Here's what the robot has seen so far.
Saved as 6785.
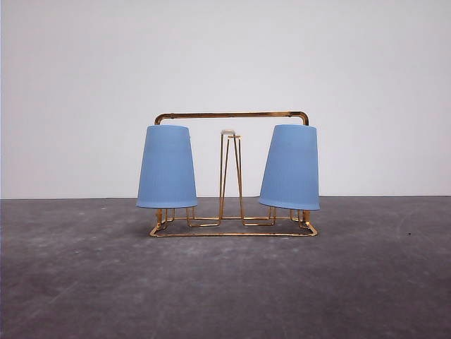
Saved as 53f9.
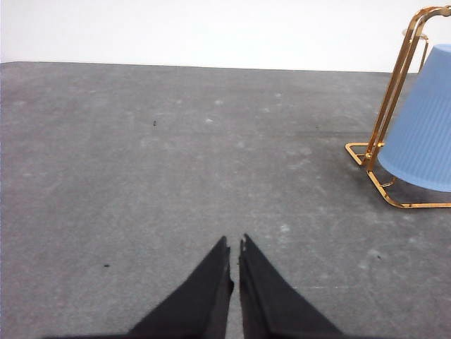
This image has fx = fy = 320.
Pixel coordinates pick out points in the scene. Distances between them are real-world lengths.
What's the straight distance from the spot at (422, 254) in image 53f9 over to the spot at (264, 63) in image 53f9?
distance from the spot at (422, 254) in image 53f9 to the spot at (264, 63) in image 53f9 is roughly 537 mm

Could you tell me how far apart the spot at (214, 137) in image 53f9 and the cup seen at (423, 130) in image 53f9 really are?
The distance of the spot at (214, 137) in image 53f9 from the cup seen at (423, 130) in image 53f9 is about 248 mm.

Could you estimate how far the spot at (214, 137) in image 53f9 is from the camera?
In camera coordinates, the spot at (214, 137) in image 53f9 has a depth of 434 mm.

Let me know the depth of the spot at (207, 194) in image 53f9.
The depth of the spot at (207, 194) in image 53f9 is 331 mm.

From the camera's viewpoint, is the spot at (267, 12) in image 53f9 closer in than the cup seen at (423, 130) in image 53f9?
No.

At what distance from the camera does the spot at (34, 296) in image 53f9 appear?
The photo places the spot at (34, 296) in image 53f9 at a depth of 224 mm.

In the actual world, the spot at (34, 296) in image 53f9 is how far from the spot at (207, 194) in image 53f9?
The vector from the spot at (34, 296) in image 53f9 to the spot at (207, 194) in image 53f9 has a length of 167 mm.

